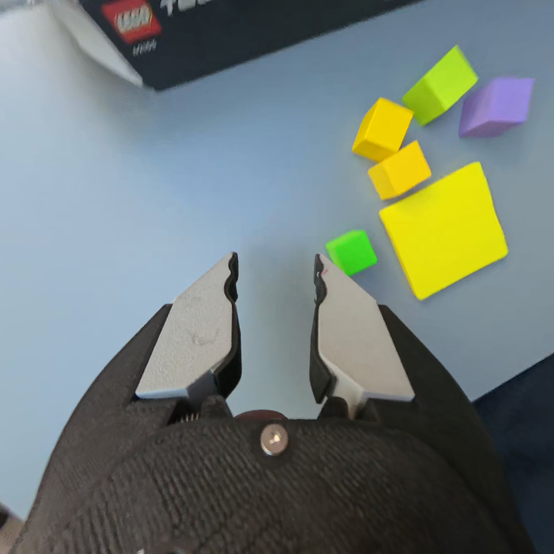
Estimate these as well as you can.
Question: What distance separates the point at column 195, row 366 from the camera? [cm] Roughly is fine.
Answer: Approximately 7 cm.

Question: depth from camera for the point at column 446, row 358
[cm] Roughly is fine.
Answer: The depth is 21 cm.

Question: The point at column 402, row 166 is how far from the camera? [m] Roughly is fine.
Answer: I'd say 0.16 m.

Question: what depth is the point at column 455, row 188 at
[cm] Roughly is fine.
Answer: That's 17 cm.

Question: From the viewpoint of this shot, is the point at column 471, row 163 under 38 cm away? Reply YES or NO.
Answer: YES

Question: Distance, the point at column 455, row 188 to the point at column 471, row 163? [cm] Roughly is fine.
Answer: Close to 2 cm.

